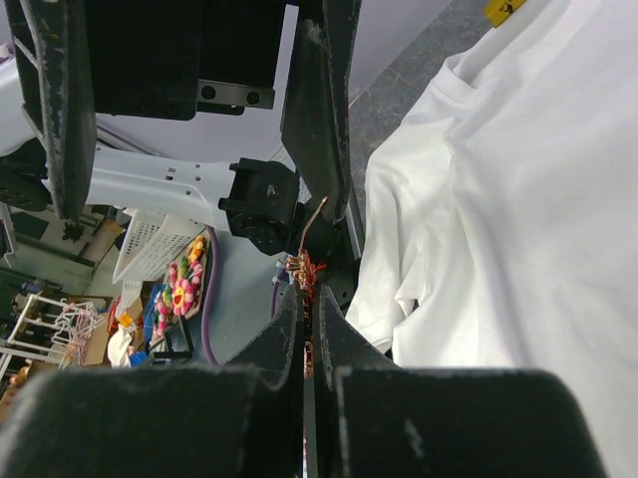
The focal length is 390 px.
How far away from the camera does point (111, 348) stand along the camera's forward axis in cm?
266.8

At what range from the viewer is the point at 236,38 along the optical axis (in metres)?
0.163

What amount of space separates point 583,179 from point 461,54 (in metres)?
0.232

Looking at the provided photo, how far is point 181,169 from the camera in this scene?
413 mm

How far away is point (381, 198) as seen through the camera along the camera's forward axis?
426 mm

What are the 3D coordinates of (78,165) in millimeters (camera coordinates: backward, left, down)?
(-102, 63, -20)

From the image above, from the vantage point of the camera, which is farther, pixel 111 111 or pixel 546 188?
pixel 546 188

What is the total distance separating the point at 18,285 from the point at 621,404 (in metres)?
4.993

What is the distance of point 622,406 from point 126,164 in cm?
45.3

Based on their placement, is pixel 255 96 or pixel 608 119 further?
pixel 608 119

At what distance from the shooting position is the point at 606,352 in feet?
0.777

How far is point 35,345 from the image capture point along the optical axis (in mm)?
3276

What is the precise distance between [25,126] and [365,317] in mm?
344

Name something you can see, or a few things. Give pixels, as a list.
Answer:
- brooch (307, 267)

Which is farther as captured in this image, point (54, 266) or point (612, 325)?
point (54, 266)

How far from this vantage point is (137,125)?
2.253 ft

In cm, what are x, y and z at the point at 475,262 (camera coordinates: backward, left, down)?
(-31.2, -12.7, 1.8)

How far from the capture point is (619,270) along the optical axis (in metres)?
0.248
